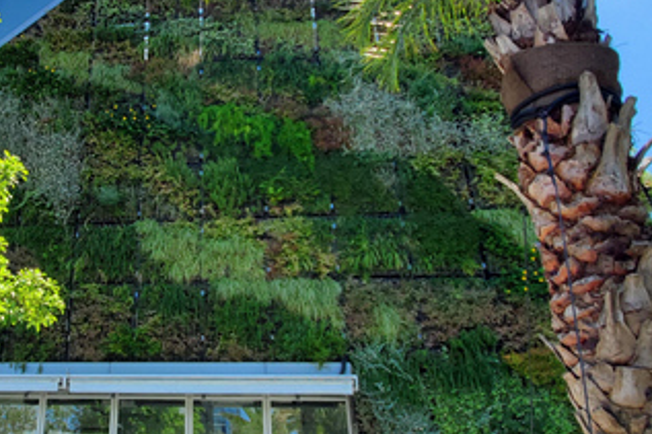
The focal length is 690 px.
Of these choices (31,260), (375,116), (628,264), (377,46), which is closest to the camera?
(628,264)

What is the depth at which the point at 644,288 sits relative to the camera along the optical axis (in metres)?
3.28

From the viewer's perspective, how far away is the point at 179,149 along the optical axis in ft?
45.7

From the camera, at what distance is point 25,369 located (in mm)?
10673

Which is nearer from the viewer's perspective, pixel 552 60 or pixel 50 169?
pixel 552 60

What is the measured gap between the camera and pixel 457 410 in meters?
11.1

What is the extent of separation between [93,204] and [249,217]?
10.2 ft

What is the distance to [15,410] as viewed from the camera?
1103 cm

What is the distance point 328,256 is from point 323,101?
3.78 m

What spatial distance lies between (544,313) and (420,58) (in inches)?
234

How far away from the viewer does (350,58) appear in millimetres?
15410

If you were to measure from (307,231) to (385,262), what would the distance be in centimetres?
148

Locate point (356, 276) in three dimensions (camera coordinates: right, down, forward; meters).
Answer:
(0.43, 1.06, 12.63)

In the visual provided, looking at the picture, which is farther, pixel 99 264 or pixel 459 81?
pixel 459 81

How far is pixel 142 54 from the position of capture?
15.2m

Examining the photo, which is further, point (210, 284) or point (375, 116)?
point (375, 116)

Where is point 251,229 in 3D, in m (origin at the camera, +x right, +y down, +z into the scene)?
(-1.46, 0.23, 12.93)

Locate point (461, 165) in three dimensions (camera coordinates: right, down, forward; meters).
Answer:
(2.40, -0.97, 14.20)

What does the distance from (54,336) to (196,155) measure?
4702 mm

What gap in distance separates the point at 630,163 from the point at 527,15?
1.03 meters

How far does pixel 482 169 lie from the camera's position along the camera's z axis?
13979mm

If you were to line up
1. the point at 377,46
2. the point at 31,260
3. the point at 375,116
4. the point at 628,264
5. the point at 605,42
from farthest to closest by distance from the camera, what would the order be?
the point at 375,116
the point at 31,260
the point at 377,46
the point at 605,42
the point at 628,264

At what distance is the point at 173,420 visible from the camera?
11221 millimetres
